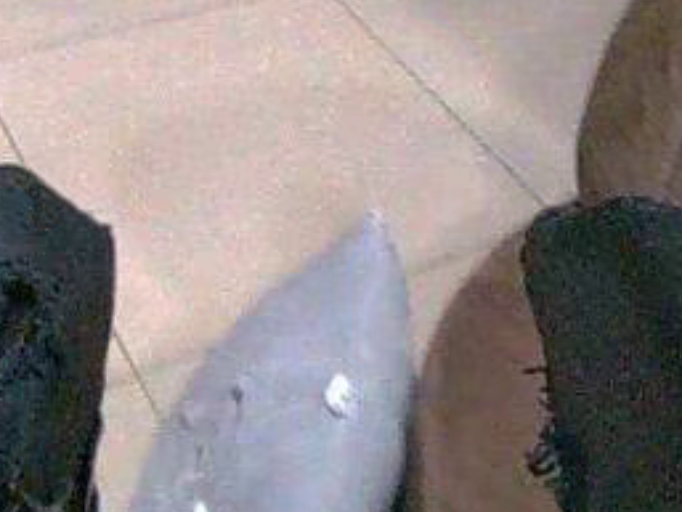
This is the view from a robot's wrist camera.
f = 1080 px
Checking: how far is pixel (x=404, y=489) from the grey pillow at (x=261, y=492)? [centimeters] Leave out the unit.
9.9

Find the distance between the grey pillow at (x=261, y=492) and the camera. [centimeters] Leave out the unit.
61.3

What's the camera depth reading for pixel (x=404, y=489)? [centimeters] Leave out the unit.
66.8

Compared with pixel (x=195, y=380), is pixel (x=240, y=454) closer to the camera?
yes

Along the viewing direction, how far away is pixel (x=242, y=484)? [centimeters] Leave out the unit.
62.4

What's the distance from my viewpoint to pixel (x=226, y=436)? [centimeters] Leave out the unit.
65.5

